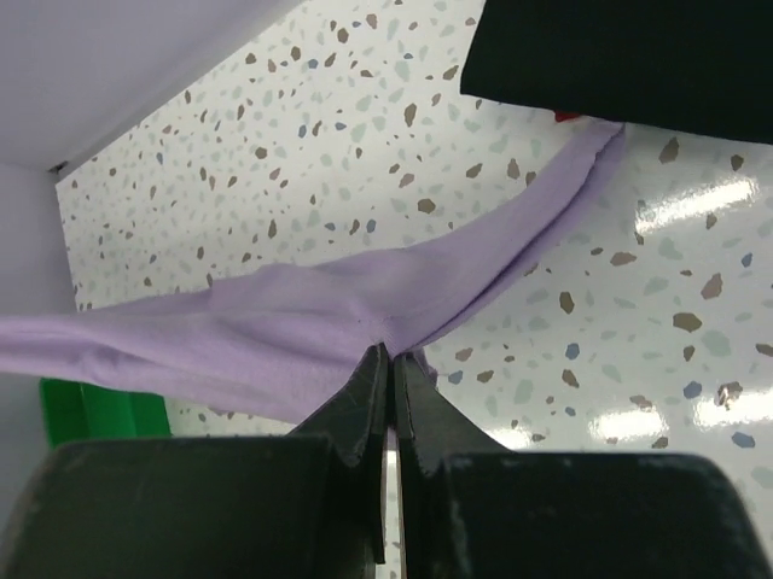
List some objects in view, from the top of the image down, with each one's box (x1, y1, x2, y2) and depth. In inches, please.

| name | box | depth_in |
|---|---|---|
| black flat panel | [461, 0, 773, 144] | 12.3 |
| green plastic box | [40, 379, 170, 448] | 31.9 |

